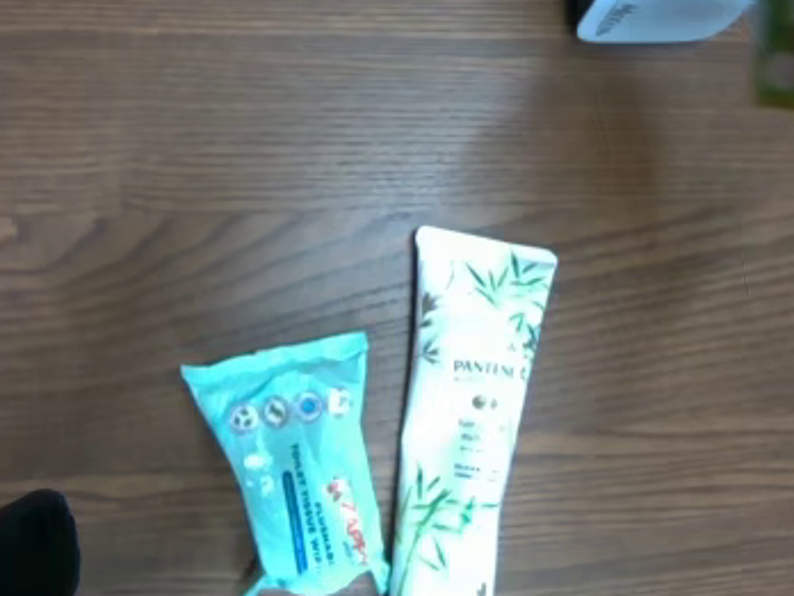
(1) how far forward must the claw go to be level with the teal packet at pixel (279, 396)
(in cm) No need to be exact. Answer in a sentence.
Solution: In the gripper's forward direction, the gap from the tips to the teal packet at pixel (279, 396) measures 22 centimetres.
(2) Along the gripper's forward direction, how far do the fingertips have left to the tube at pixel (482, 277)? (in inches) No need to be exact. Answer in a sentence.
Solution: The gripper's remaining advance to be level with the tube at pixel (482, 277) is 10 inches.
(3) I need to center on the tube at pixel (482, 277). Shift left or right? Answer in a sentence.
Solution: With the gripper as reference, the tube at pixel (482, 277) sits to the right.
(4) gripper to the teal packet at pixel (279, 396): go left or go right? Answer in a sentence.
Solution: To reach the teal packet at pixel (279, 396), the hand has to go left.
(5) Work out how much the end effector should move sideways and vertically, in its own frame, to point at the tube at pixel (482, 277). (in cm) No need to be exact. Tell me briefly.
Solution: It's 1 centimetre to the right and 9 centimetres down.
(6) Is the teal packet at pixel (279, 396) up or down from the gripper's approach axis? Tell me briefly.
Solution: Move down.
